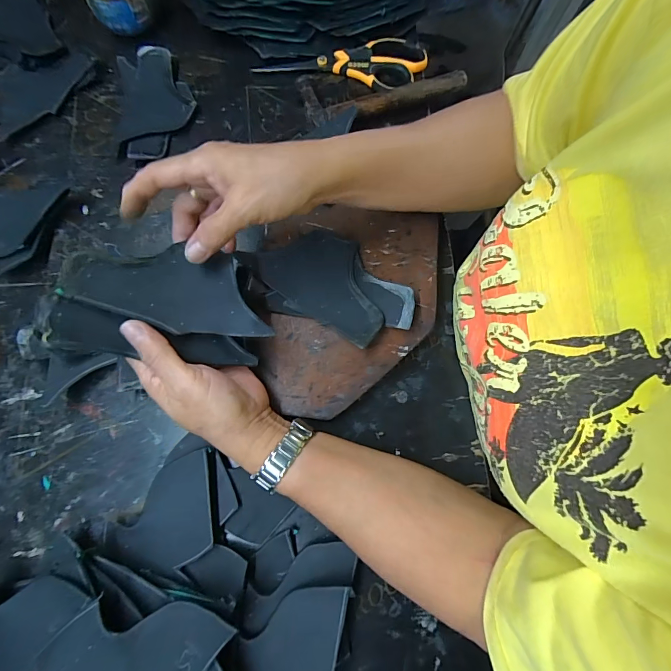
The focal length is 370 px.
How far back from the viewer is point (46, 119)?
419 mm

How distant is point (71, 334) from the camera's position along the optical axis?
0.239 m

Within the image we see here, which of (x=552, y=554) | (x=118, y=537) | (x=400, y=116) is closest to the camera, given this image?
(x=552, y=554)

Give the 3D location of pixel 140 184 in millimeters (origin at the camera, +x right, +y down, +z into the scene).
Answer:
(-140, -109, 266)

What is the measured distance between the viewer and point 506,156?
0.298 m

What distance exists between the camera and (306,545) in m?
0.299

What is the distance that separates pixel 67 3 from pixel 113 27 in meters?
0.103

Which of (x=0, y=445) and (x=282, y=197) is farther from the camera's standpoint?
(x=0, y=445)

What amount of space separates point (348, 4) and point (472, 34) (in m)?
1.267

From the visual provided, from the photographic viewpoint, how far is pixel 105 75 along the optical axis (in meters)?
0.438

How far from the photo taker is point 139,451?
325 millimetres

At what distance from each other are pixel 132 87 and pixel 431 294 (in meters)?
0.422

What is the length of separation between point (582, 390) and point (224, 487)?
26.7 centimetres

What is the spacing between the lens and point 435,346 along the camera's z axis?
35.2cm

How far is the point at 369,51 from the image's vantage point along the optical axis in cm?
43.6

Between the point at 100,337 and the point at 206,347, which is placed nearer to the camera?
the point at 100,337

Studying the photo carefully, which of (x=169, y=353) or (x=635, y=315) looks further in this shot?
(x=169, y=353)

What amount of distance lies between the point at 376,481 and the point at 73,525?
253mm

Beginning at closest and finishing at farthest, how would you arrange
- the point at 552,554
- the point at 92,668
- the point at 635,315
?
the point at 635,315
the point at 552,554
the point at 92,668

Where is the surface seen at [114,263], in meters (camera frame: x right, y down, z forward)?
(-0.160, -0.052, 0.267)

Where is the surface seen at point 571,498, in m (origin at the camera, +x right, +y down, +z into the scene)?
(0.114, 0.078, 0.177)

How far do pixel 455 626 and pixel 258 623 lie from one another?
142mm

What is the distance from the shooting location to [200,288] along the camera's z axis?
0.287m
